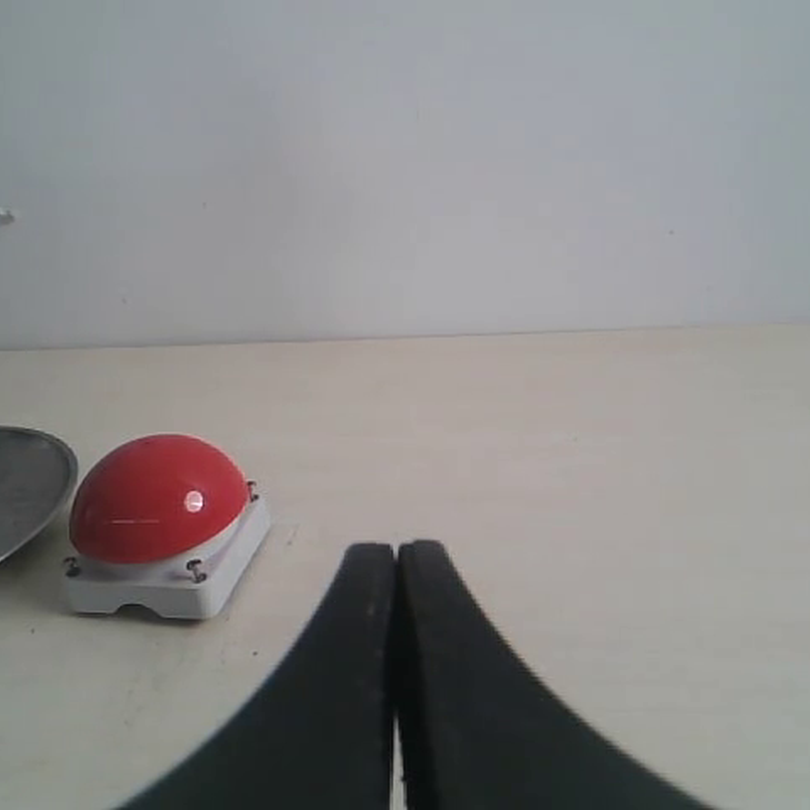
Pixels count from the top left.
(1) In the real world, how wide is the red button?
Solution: Approx. 4.0 inches.
